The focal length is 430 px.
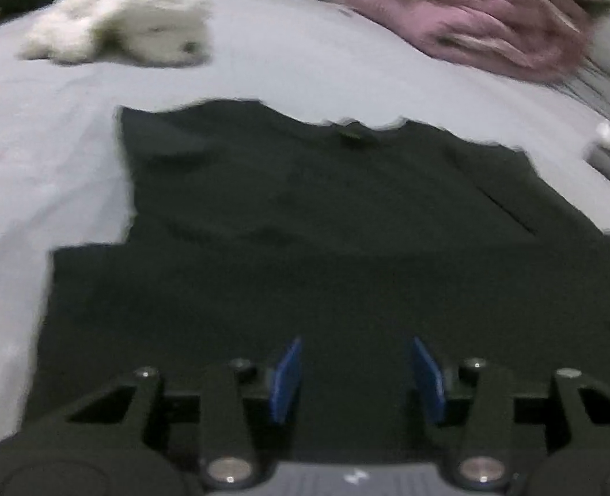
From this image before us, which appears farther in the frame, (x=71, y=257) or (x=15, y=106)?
(x=15, y=106)

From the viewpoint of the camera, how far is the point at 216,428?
0.240ft

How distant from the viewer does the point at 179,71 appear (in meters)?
0.463

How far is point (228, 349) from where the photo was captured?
174 mm

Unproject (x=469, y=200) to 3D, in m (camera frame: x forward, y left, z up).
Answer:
(0.329, -0.132, 0.038)

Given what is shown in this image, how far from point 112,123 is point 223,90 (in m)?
0.147

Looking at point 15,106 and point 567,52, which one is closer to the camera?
point 15,106

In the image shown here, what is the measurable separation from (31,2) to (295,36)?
2.026ft

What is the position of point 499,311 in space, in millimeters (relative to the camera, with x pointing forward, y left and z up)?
(219, -106, -36)

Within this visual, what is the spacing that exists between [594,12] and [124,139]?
1231 mm

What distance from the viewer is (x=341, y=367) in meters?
0.175

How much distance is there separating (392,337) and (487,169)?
258 millimetres

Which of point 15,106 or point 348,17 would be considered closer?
point 15,106

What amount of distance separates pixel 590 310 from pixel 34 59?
2.140 ft

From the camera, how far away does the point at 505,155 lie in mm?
415

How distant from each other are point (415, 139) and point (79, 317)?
13.68 inches

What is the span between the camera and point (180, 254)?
214 millimetres

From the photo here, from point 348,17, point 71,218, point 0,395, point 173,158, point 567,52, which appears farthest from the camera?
point 348,17

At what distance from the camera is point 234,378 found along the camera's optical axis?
9.5cm

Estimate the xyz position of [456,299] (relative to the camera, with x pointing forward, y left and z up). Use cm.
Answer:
(22.1, -8.1, -2.8)

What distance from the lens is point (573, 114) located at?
0.752 metres

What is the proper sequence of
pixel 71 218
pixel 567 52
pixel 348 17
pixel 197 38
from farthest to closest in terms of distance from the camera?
pixel 348 17 > pixel 567 52 > pixel 197 38 > pixel 71 218

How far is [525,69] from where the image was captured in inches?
36.19
